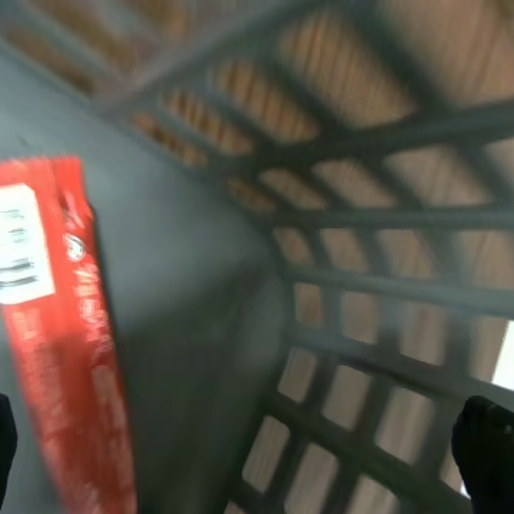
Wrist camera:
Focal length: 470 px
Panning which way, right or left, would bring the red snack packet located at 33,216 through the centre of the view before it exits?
left
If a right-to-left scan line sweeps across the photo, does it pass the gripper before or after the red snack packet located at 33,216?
before
